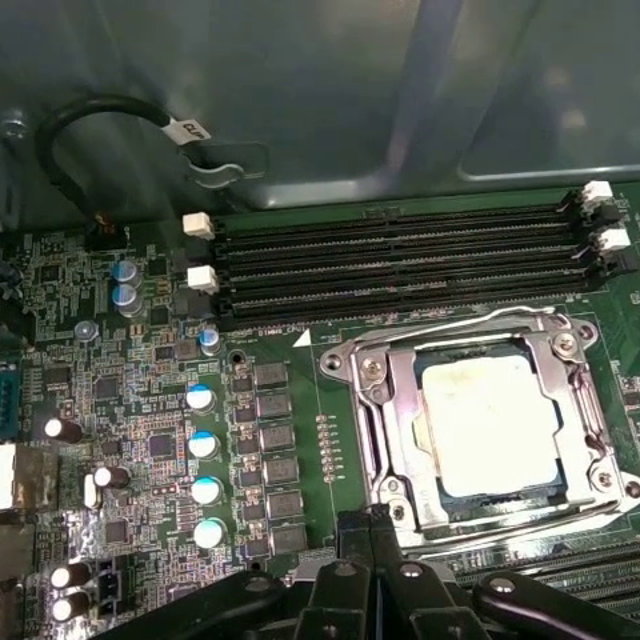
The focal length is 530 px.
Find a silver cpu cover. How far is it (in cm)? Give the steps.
Location: (484, 440)
Endpoints: (361, 450), (601, 409)
Apparent size = sqrt((601 - 361)^2 + (450 - 409)^2) = 243 px
Physical size ≈ 8.3 cm
Distance from the camera = focal length * physical size / apparent size = 530 * 8.3 / 243 = 18.1 cm
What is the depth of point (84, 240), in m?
0.191
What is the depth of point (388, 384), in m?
0.178
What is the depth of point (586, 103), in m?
0.173
